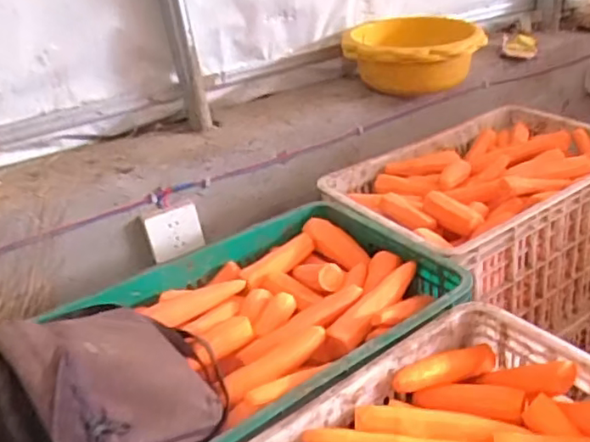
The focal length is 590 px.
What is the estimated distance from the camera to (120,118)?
115.3cm

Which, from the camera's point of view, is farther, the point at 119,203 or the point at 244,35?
the point at 244,35

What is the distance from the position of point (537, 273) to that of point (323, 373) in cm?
47.1

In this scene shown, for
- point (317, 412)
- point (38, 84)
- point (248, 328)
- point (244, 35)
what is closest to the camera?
point (317, 412)

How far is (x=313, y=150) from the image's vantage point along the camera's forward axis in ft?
3.706

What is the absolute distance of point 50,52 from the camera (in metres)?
1.052

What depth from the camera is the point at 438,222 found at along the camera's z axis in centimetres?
90.3

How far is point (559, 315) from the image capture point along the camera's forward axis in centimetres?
98.8

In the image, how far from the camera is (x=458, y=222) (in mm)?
888

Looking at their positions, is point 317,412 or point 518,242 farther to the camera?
point 518,242

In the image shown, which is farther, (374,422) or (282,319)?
(282,319)

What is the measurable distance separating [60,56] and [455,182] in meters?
0.701

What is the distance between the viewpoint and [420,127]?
126.4 centimetres

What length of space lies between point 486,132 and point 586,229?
11.68 inches

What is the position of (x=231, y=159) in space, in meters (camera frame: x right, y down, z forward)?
(-0.107, -0.110, 1.069)

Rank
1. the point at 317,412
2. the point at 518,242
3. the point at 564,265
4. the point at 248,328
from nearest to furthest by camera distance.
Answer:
1. the point at 317,412
2. the point at 248,328
3. the point at 518,242
4. the point at 564,265

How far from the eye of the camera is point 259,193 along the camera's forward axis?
1.127m

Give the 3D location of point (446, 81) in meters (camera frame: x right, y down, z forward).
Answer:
(0.305, -0.282, 1.151)

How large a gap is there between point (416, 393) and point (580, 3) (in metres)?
1.236

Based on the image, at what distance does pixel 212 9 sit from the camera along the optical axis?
115.4 centimetres

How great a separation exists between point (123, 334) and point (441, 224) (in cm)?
48.4

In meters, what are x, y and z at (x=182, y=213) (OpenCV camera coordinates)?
(-0.182, -0.013, 1.029)

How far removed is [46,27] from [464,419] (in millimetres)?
894
